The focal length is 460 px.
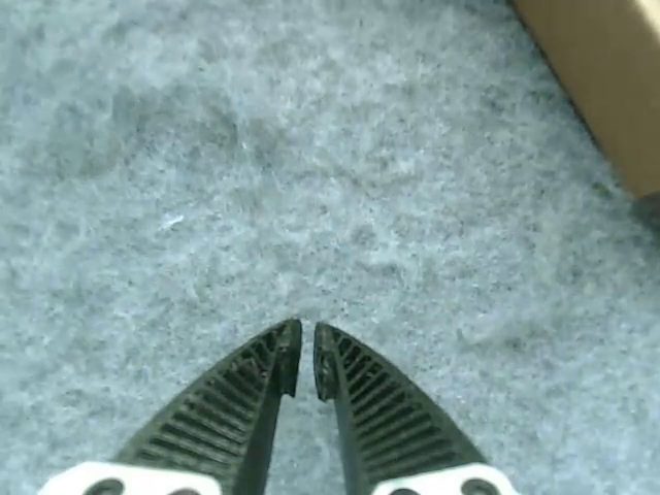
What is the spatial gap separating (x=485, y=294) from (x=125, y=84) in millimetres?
132

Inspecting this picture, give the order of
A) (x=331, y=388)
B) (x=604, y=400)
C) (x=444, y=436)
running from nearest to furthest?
(x=444, y=436), (x=331, y=388), (x=604, y=400)

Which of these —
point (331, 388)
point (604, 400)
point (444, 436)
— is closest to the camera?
point (444, 436)

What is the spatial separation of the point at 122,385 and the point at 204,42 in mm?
111

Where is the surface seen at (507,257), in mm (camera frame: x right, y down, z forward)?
(49, 3, 138)

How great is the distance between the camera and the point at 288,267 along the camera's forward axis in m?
0.141

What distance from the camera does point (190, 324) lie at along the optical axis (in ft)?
0.458

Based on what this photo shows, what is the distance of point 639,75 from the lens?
0.115 metres

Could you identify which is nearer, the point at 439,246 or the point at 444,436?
the point at 444,436

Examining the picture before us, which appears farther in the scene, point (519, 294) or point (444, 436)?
point (519, 294)

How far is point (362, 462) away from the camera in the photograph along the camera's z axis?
3.23 inches

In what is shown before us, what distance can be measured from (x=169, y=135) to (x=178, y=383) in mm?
77

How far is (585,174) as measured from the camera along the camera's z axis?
14.0 centimetres

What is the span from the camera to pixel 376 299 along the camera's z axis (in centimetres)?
13.8

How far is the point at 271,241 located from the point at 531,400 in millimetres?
88

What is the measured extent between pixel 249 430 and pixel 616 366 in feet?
0.347

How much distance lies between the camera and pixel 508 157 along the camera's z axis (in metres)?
0.142

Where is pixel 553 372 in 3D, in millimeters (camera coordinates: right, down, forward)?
(60, 36, 133)

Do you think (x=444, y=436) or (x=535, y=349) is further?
(x=535, y=349)

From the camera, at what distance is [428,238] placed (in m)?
0.140

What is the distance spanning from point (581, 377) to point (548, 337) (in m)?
0.014

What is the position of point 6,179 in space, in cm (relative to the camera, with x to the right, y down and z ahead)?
(-10.7, -2.2, 14.9)

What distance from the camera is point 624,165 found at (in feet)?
0.441
